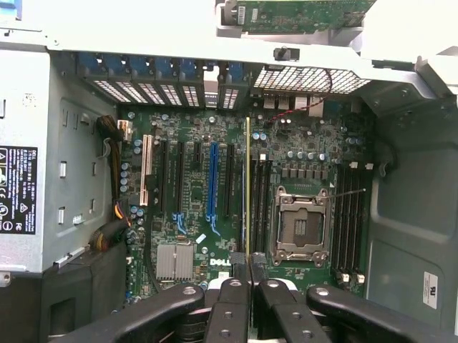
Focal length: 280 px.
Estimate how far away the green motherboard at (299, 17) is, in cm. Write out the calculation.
Physical size ≈ 14.5 cm
Edge pixels: (237, 17), (363, 17)
Apparent size = 363 − 237 = 126 px
Distance = focal length × physical size / apparent size = 280 × 14.5 / 126 = 32.2 cm
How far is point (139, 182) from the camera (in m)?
0.35
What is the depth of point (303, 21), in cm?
32.8
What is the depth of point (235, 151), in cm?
35.5
